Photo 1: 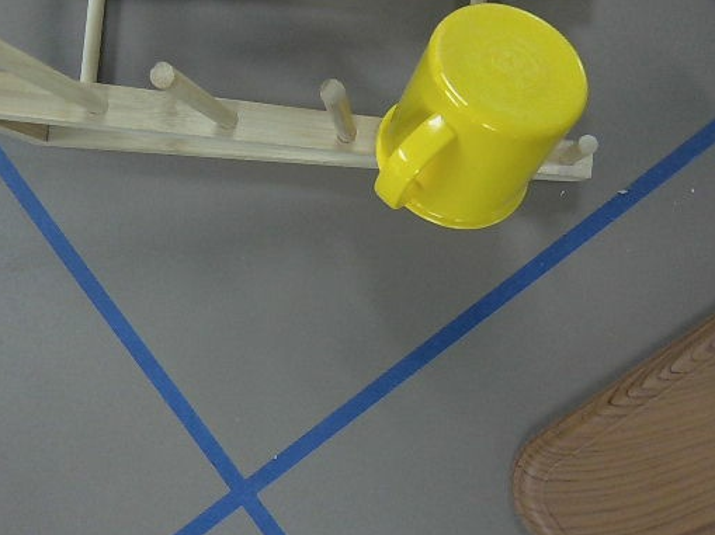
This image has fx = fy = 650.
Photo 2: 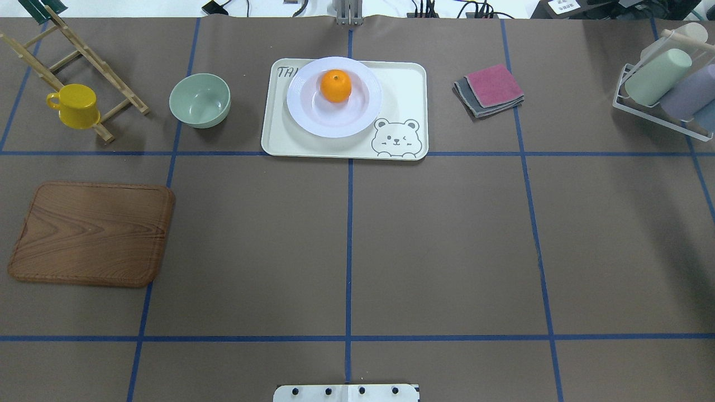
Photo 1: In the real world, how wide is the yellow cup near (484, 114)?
Around 63mm, I'd say.
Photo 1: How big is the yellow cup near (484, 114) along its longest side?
My estimate is 94mm.
